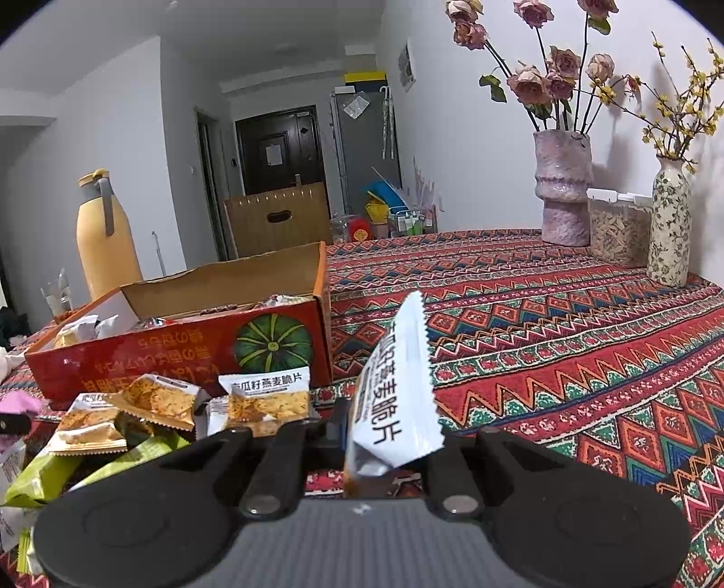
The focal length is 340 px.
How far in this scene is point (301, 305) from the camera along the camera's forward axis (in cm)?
22.3

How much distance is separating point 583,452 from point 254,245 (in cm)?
123.5

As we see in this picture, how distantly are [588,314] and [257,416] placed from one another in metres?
0.331

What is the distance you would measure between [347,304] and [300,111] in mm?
4848

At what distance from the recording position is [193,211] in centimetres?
283.4

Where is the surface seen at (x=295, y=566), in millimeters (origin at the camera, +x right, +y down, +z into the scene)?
(-10, 36, 40)

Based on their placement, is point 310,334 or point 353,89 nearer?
point 310,334

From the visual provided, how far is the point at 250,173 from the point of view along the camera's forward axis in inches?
171.90

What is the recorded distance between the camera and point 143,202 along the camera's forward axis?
7.705 ft

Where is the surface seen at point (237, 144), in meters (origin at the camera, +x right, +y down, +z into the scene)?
(-1.833, -2.644, 4.138)

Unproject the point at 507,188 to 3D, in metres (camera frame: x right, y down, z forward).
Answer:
(0.514, -0.496, 1.057)

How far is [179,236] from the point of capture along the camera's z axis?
8.323 feet

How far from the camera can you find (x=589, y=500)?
4.8 cm

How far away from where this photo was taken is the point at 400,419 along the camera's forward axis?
0.244 ft

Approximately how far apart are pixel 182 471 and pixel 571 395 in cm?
22.8

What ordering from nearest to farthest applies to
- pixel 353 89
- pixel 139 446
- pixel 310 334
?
pixel 139 446 < pixel 310 334 < pixel 353 89

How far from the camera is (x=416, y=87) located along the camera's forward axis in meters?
1.798

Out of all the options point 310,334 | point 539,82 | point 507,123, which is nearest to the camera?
point 310,334

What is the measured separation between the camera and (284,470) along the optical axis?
69mm

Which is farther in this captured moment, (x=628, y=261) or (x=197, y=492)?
(x=628, y=261)

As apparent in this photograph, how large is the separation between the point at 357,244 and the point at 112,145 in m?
2.998

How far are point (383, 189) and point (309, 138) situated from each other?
2.489 meters

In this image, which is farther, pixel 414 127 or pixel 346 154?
pixel 346 154
